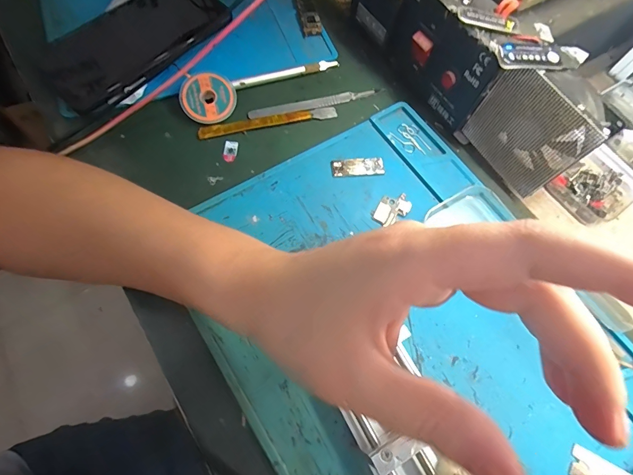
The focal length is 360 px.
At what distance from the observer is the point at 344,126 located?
1.018 feet

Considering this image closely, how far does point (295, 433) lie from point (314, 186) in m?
0.17

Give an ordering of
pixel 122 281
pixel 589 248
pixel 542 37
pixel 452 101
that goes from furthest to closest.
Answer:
pixel 452 101, pixel 542 37, pixel 122 281, pixel 589 248

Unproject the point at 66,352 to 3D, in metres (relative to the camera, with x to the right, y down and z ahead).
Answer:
(-0.607, 0.279, 0.861)

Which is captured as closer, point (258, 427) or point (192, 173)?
point (258, 427)

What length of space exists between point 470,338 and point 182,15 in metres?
0.39

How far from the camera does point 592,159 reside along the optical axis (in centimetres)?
31.6

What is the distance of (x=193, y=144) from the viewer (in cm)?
28.9

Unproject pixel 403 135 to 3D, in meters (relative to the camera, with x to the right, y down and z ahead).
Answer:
(0.075, -0.089, 0.310)

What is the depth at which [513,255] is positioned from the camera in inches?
4.10

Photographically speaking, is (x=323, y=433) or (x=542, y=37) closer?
(x=323, y=433)

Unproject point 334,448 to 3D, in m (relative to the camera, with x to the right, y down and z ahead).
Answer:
(0.011, 0.128, 0.216)

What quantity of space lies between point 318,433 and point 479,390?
11.0 centimetres

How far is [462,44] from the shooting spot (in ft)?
0.84

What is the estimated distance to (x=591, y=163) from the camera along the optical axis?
12.39 inches

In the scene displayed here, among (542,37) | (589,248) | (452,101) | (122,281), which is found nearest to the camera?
(589,248)

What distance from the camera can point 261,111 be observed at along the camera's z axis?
1.025ft

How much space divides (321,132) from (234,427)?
0.23 m

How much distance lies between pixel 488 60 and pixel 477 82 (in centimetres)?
1.9

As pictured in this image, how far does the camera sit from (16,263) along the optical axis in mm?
223

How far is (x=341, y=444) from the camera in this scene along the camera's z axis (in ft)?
0.71

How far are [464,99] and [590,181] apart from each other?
0.416 feet

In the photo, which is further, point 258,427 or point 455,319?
point 455,319
